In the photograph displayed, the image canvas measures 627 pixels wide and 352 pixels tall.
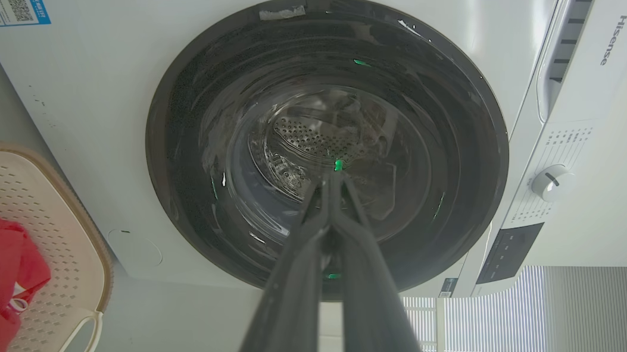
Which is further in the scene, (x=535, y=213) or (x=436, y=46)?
(x=535, y=213)

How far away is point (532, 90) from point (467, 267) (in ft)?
1.16

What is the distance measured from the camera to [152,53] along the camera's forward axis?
0.38 meters

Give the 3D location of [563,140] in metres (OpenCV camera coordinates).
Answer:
(0.359, -0.050, 0.384)

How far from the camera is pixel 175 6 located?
0.34 meters

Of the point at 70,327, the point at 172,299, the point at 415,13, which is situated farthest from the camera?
the point at 172,299

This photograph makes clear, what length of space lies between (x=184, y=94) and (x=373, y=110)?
250mm

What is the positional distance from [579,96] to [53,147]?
2.645ft

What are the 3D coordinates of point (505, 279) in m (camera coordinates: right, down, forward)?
(0.396, 0.216, 0.578)

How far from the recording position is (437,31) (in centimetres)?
30.2

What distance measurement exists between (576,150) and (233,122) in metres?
0.50

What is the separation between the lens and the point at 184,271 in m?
0.67

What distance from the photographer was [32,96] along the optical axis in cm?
45.6

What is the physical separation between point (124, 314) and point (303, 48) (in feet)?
2.54

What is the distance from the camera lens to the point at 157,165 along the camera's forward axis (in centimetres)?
44.3

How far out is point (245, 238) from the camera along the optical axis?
1.725 ft

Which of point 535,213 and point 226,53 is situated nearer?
point 226,53

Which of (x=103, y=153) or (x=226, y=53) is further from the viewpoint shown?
(x=103, y=153)

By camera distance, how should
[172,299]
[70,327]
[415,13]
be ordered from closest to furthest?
1. [415,13]
2. [70,327]
3. [172,299]

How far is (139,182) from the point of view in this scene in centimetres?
52.5

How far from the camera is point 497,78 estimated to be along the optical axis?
332 mm

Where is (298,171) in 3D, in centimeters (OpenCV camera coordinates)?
(-2.6, -0.8, 51.8)

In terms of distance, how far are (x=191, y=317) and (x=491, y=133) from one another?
1.05m
